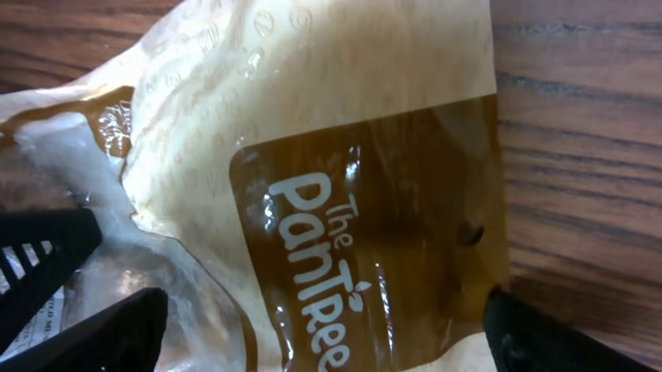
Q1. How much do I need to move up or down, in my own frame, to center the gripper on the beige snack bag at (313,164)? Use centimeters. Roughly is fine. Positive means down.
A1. -4

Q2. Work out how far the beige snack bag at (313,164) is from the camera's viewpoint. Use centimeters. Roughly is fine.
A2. 8

